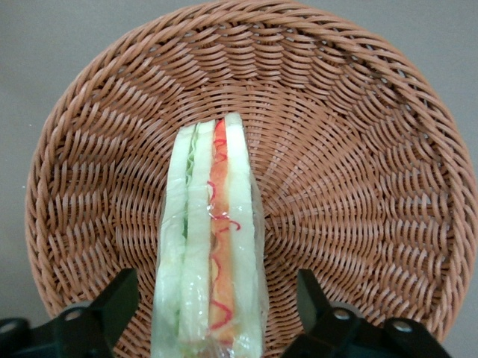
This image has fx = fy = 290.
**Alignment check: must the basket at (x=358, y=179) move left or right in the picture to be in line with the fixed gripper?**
Left

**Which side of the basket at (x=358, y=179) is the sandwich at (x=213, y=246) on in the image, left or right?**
Left

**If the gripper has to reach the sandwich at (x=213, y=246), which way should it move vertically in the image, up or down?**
Up

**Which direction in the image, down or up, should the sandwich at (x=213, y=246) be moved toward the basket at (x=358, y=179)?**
Up

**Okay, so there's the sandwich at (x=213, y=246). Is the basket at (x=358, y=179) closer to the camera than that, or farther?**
Farther

